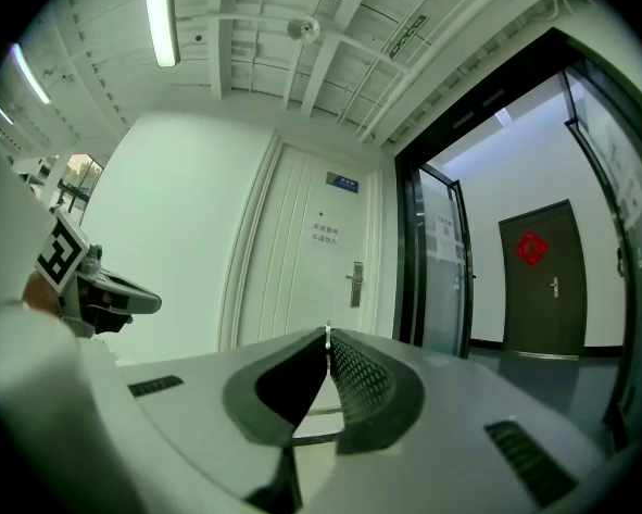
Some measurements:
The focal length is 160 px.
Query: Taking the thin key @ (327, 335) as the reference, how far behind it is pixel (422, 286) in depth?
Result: 1.025 m
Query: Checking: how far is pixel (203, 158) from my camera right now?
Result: 0.950 m
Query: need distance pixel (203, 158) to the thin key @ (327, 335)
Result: 1.436 m
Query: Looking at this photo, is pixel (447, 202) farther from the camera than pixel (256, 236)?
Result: Yes
